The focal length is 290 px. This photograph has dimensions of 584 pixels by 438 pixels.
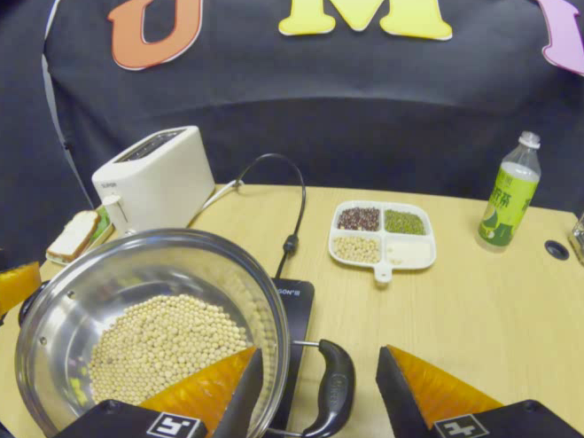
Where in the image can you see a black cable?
(292, 246)

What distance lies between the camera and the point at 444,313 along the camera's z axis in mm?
296

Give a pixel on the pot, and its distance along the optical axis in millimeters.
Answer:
(103, 308), 251 millimeters

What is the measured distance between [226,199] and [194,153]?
0.410 ft

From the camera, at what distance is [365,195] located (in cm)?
53.0

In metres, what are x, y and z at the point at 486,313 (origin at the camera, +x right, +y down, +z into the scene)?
(0.246, 0.132, 0.281)

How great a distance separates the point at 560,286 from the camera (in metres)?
0.28

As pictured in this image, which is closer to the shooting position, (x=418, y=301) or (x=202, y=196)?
(x=418, y=301)

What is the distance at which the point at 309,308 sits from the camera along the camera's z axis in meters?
0.27

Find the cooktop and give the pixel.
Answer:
(289, 298)

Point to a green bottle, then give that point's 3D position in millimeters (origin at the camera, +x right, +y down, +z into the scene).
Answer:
(508,193), at (298, -49, 312)

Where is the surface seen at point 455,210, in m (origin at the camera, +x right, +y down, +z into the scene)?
(0.303, -0.024, 0.469)

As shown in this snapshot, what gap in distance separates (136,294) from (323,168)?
49.6 centimetres

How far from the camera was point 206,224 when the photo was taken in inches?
19.18

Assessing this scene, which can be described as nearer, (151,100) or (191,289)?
(191,289)

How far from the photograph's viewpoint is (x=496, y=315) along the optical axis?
10.79 inches

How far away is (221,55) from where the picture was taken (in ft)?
1.67

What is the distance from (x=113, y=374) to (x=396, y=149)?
0.65m

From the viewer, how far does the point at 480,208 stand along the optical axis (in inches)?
18.37

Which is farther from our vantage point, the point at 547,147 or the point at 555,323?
the point at 547,147

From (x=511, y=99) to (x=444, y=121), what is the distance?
183 millimetres
